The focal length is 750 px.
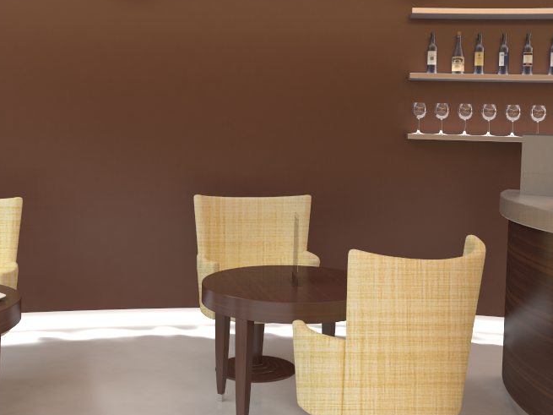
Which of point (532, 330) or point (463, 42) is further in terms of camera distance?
point (463, 42)

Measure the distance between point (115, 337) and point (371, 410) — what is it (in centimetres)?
275

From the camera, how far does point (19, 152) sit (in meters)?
5.16

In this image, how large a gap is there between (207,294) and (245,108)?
85.7 inches

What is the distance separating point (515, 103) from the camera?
525 centimetres

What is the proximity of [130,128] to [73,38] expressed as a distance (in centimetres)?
73

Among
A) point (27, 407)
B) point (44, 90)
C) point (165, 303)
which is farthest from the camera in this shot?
point (165, 303)

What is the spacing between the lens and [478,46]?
202 inches

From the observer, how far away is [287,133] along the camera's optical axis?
17.8 ft

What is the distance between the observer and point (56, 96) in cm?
517

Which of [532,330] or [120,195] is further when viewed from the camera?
[120,195]

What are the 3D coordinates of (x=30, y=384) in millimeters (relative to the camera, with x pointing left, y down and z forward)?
(1335, 957, 4190)

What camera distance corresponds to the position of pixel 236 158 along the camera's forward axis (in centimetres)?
543

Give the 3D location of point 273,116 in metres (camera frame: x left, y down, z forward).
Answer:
(0.02, -0.66, 5.42)

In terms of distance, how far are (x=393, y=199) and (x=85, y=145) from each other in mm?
2231

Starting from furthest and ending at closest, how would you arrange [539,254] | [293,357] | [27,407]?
[293,357] → [27,407] → [539,254]

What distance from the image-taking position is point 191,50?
5306 mm

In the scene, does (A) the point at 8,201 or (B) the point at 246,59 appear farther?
(B) the point at 246,59

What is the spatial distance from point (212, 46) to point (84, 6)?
35.9 inches

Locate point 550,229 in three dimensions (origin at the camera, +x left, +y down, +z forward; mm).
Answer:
(-1228, 99, 3330)

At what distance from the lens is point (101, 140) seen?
527 cm

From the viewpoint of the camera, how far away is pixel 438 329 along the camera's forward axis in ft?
8.86

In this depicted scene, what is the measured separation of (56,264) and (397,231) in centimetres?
243
